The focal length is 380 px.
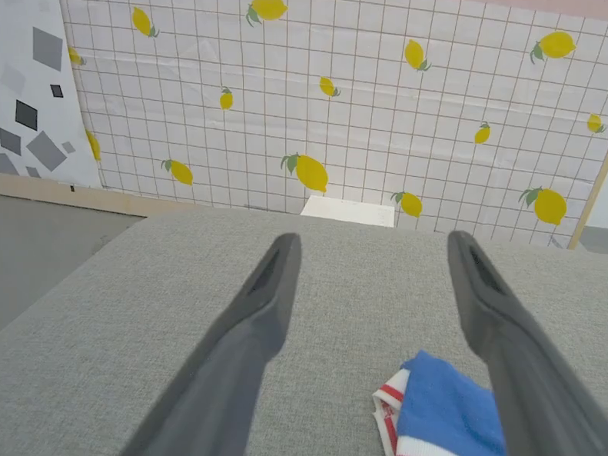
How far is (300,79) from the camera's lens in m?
0.773

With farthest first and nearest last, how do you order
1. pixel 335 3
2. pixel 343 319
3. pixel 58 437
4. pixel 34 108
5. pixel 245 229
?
1. pixel 34 108
2. pixel 335 3
3. pixel 245 229
4. pixel 343 319
5. pixel 58 437

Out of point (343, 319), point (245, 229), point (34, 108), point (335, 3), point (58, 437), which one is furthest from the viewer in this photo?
point (34, 108)

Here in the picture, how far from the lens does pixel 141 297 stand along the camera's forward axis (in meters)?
0.309

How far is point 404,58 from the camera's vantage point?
707mm

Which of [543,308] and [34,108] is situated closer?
[543,308]

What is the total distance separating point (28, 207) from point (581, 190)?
4.497ft

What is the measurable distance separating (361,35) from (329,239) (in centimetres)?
50.6

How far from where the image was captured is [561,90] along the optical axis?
0.661 m

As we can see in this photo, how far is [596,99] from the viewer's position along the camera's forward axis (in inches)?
25.70

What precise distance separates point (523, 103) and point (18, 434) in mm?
830

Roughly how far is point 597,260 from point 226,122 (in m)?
0.738

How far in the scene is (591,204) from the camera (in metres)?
0.749

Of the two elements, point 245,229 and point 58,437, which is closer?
point 58,437

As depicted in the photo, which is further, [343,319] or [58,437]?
[343,319]

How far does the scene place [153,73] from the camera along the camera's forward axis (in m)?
0.835

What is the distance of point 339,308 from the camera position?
29.0cm

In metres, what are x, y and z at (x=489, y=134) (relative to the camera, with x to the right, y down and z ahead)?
(0.380, -0.195, 0.734)

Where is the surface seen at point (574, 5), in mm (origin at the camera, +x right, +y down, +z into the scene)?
(477, -397, 594)

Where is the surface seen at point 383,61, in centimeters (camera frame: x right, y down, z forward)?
(15.4, -32.5, 71.7)

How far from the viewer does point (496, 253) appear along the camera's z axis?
366mm

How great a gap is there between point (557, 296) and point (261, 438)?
0.268 metres

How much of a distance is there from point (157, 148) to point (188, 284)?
694mm
